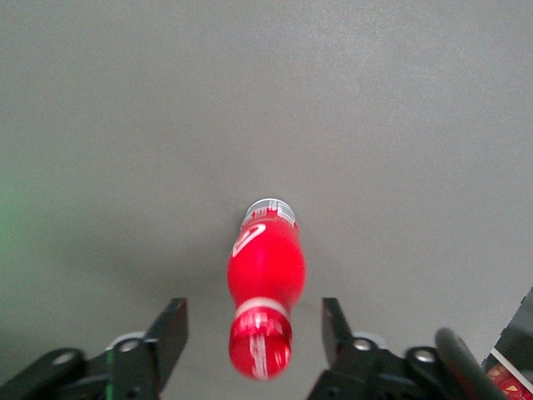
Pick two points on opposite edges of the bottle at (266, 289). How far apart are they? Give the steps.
Actual span: about 4.1 cm
Edge pixels: (229, 289), (303, 289)
Span in pixels = 303 - 229 = 74 px
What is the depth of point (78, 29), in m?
0.284
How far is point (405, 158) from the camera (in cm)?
31.1
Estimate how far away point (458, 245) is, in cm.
32.9
